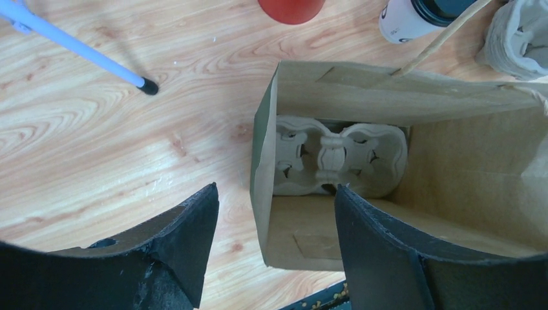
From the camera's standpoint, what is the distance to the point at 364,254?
0.098 meters

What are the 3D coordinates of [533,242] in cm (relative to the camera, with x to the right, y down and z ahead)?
(18.6, 6.2, 20.2)

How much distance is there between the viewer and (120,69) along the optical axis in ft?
1.054

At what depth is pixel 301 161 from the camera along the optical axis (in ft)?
1.295

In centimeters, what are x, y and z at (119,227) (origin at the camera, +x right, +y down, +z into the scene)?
(-22.4, 9.8, 39.0)

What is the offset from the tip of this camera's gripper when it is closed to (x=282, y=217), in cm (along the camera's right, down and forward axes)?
(0.4, 3.8, 10.9)

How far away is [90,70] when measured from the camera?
376 millimetres

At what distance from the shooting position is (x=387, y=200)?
0.406 metres

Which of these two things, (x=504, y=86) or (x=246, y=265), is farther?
(x=246, y=265)

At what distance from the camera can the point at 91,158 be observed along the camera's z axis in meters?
0.381

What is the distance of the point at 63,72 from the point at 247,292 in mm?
403

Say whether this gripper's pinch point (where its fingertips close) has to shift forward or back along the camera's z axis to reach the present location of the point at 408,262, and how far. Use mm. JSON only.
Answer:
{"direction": "back", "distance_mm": 84}

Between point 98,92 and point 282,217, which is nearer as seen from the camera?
point 282,217

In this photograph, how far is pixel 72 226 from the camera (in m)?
0.381

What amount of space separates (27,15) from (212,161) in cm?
24.0

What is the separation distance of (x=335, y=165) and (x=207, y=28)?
26.5 cm

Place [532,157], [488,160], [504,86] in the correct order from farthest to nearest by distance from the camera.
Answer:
[488,160] > [532,157] > [504,86]

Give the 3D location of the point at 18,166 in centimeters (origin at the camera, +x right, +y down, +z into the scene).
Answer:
(-34.8, 1.1, 36.9)

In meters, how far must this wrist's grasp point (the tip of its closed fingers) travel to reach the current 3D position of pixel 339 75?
0.084

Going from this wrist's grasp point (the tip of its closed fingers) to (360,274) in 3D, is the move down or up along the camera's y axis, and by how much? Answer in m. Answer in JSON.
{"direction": "down", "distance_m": 0.026}

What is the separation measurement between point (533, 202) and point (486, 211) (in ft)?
0.124

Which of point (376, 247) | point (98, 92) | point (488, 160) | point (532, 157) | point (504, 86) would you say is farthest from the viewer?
point (98, 92)

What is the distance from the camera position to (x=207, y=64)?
15.61 inches

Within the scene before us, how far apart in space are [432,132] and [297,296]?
12.02 inches

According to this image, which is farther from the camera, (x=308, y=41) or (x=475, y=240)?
(x=308, y=41)

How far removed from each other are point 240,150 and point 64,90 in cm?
24.9

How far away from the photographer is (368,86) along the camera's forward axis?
20.0 cm
